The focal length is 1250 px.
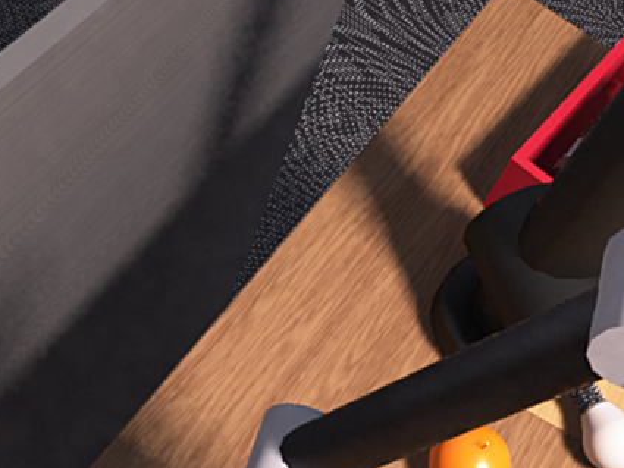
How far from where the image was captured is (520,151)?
3.629 ft

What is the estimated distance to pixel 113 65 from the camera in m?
0.964

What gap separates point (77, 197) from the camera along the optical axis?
107.5 centimetres

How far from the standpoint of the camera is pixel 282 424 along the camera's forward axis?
74.6 centimetres

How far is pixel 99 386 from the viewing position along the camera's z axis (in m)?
1.597

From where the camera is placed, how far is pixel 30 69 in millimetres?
835

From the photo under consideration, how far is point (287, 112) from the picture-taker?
159.4cm

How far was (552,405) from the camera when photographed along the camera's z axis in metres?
1.055

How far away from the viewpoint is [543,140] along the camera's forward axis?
1.125m
